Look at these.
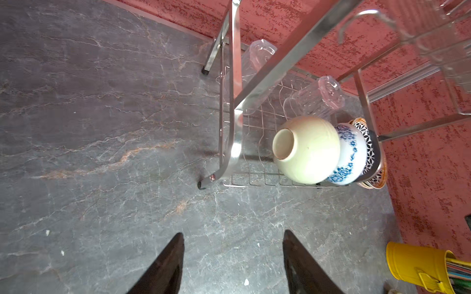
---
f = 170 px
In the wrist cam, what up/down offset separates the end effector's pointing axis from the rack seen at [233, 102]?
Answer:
up: 4.5 centimeters
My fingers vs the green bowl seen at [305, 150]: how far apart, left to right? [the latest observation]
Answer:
right: 11.1 centimeters
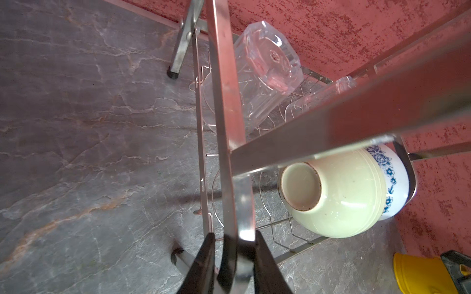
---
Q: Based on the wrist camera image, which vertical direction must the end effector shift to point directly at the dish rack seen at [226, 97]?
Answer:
up
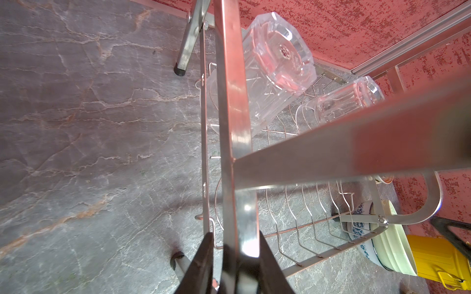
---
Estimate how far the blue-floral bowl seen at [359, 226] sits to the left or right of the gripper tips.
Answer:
right: 24.1 centimeters
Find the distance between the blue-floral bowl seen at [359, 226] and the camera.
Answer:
31.3 centimeters
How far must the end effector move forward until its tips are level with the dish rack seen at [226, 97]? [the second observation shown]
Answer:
3.1 centimeters
